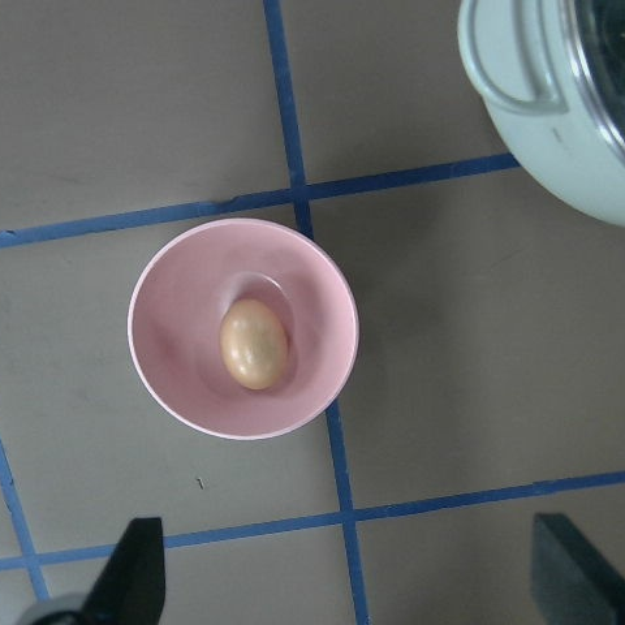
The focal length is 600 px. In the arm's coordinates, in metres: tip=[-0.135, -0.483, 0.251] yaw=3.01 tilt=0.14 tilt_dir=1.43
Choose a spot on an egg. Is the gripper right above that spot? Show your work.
Egg: at (253, 344)
Going straight down, the gripper lands at: (316, 316)
Gap right in the image ~ -0.040 m
Gap up in the image ~ -0.013 m
Image right, in the arm's axes = (cos(yaw), sin(yaw)) = (cos(3.01), sin(3.01)) = (-0.991, 0.131)
Image up, in the arm's axes = (-sin(yaw), cos(yaw)) = (-0.131, -0.991)
Move = gap right * image right + gap up * image up = -0.040 * (-0.991, 0.131) + (-0.013) * (-0.131, -0.991) = (0.041, 0.008) m
Goal = tip + move = (-0.135, -0.483) + (0.041, 0.008) = (-0.094, -0.475) m
Distance to move = sqrt(0.041**2 + 0.008**2) = 0.042 m
Lined up (within 0.02 m)? 0.042 >= 0.02, so no
